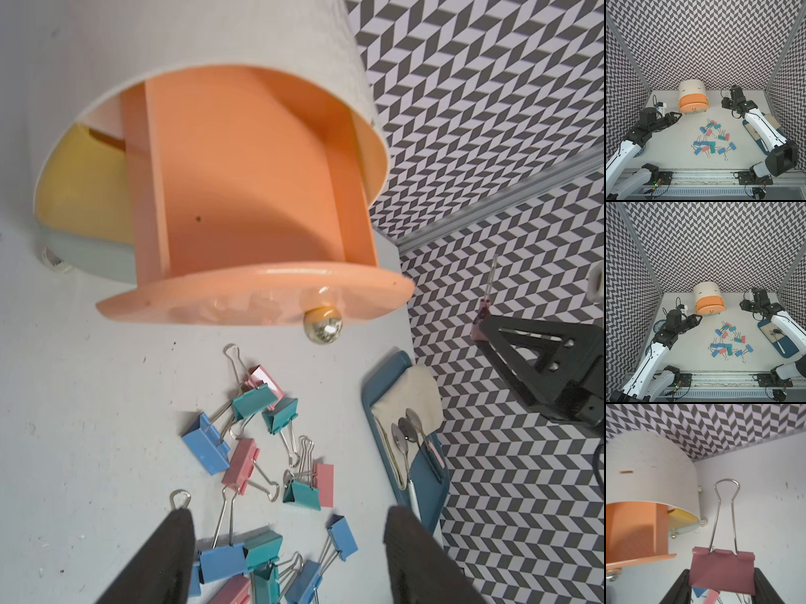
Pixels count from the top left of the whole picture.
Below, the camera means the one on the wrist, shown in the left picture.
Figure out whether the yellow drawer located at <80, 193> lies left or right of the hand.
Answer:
Left.
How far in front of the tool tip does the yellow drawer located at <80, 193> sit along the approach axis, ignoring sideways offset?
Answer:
~13.6 centimeters.
